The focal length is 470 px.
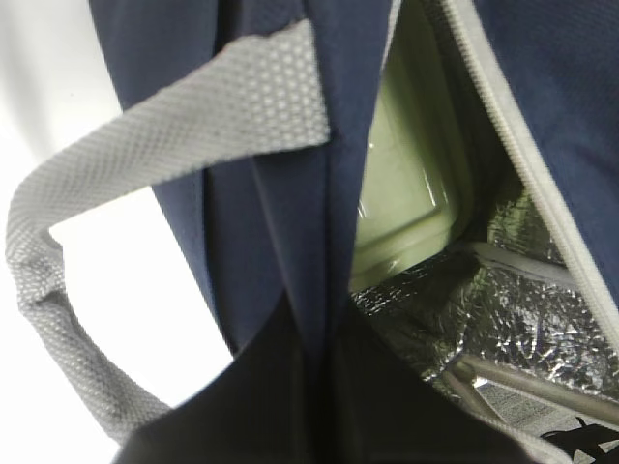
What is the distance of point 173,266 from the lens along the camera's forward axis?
0.299 m

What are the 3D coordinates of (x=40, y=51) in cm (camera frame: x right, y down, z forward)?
(-14.5, -8.8, 25.8)

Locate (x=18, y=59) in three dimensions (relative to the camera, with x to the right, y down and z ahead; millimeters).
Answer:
(-155, -84, 256)

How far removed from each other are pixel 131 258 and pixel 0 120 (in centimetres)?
10.2

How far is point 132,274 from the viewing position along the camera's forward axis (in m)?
0.294

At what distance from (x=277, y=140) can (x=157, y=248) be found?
0.232 meters

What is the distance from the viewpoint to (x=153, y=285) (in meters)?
0.299

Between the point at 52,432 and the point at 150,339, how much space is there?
0.270ft

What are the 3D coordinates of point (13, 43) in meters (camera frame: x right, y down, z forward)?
(-0.157, -0.092, 0.254)

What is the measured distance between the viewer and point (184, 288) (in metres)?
0.304

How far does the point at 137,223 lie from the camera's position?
0.288 metres

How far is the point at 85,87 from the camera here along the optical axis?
0.267m

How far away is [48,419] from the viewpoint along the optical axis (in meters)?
0.298

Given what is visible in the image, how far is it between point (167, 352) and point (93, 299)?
58 millimetres

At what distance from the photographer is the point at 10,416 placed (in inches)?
11.48

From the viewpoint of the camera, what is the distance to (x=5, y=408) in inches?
11.41
